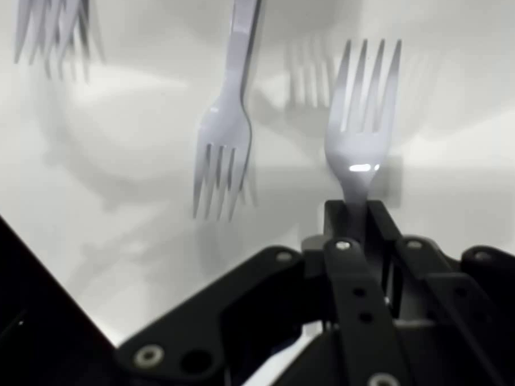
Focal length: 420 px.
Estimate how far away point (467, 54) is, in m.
0.201
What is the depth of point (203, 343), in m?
0.089
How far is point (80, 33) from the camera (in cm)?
18.2
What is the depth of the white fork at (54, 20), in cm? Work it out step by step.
Real size: about 2.4 cm
Edges: (17, 17), (75, 22)
Size in pixels = sqrt((75 - 17)^2 + (22 - 17)^2) = 58 px
Depth = focal length * real size / size in pixels = 420 * 2.4 / 58 = 17.4 cm
